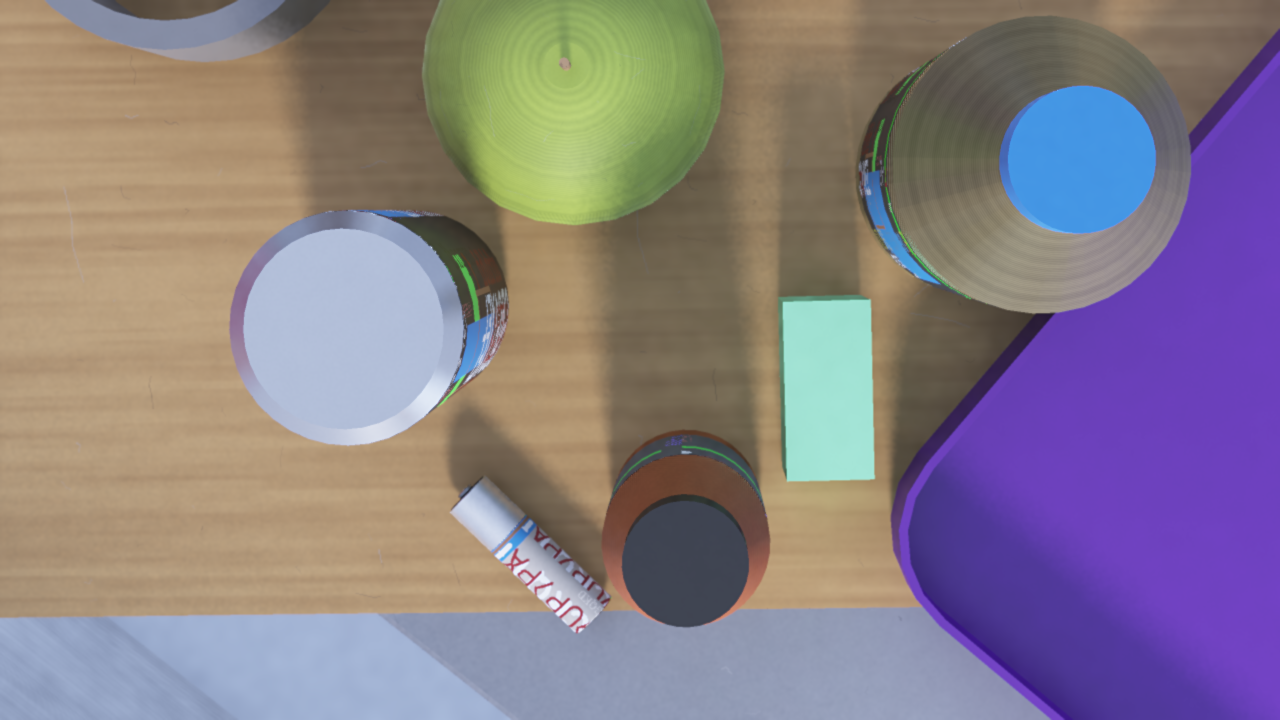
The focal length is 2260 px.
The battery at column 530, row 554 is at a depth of 62.8 centimeters.
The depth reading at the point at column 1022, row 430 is 63.4 centimeters.
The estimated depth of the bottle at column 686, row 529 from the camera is 53.0 centimeters.
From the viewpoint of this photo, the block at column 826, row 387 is 60.2 centimeters away.
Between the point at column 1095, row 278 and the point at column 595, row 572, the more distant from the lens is the point at column 595, row 572.
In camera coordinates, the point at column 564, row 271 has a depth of 63.7 centimeters.
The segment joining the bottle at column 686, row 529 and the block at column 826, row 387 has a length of 8.8 centimeters.
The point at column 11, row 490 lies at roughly 64.5 centimeters from the camera.
